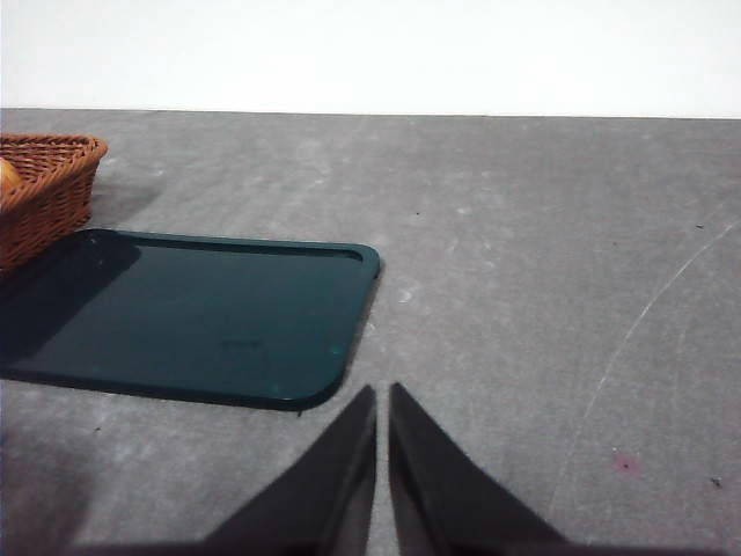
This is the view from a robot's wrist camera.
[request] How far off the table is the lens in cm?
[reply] 20.9 cm
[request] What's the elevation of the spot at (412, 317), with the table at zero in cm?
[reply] 0.0 cm
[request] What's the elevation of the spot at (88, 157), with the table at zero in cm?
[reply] 6.0 cm
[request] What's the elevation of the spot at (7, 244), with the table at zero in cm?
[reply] 2.6 cm
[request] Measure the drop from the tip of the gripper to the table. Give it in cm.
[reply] 11.7 cm
